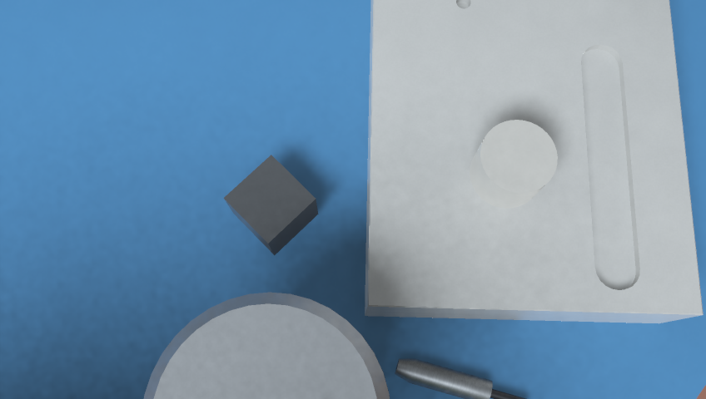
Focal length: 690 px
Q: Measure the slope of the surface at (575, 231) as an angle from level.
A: about 0 degrees
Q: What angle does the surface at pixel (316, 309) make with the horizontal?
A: about 45 degrees
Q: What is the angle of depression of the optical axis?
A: about 75 degrees
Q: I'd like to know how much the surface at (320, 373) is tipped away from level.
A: about 0 degrees
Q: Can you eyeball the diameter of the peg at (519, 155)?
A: about 3.0cm
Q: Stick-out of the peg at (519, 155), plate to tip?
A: about 2.4cm
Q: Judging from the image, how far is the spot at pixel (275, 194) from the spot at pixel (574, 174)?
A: about 12.9cm
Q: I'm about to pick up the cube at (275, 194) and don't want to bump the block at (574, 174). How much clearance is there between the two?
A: about 2.3cm
